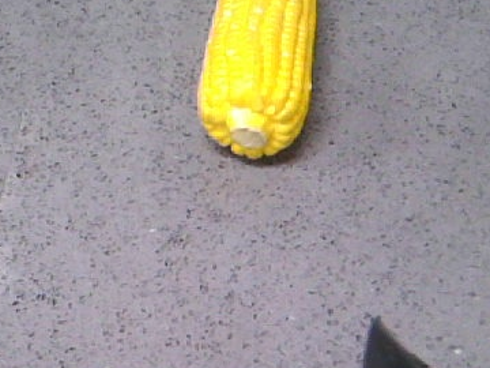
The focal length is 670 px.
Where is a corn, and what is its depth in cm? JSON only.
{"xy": [253, 87], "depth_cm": 28.9}
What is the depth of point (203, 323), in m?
0.278
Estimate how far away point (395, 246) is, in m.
0.296
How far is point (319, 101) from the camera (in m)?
0.344
